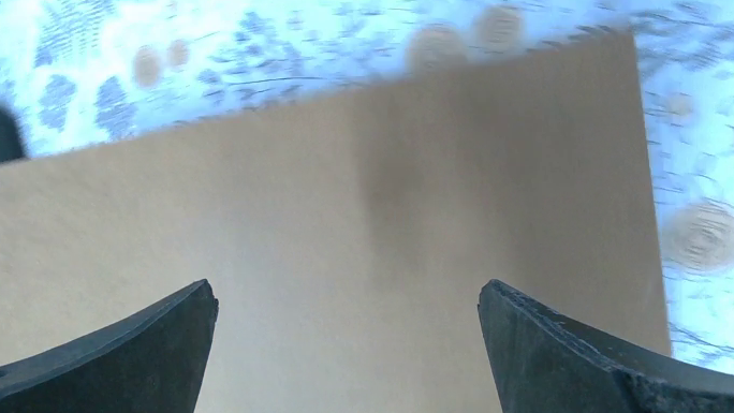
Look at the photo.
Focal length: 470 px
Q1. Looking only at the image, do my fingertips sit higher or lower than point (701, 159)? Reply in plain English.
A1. The fingertips are lower in the image.

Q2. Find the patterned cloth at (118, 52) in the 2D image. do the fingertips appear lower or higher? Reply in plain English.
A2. In the 2D image, the fingertips appear lower than the patterned cloth at (118, 52).

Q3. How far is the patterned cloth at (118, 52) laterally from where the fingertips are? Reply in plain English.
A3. About 21.0cm left.

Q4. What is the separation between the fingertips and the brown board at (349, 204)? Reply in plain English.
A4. Roughly 8.5cm.

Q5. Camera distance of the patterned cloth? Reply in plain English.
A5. 41.9cm.

